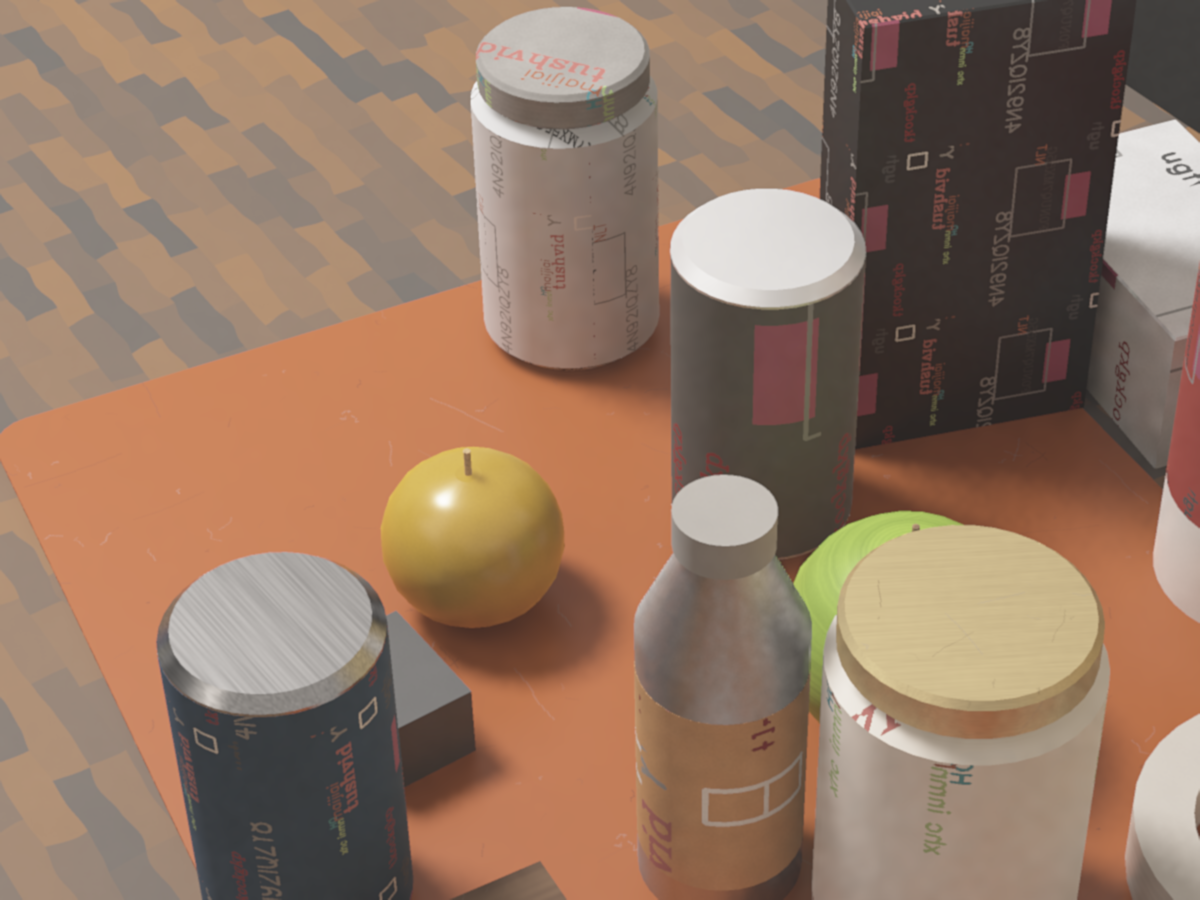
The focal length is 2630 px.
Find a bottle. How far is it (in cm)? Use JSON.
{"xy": [721, 703], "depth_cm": 75.5}
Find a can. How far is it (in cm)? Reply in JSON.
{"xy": [287, 732], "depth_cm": 73.3}
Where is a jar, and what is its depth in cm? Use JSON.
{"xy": [959, 722], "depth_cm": 71.4}
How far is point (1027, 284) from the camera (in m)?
0.957
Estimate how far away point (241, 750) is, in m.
0.738
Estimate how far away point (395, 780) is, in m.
0.782
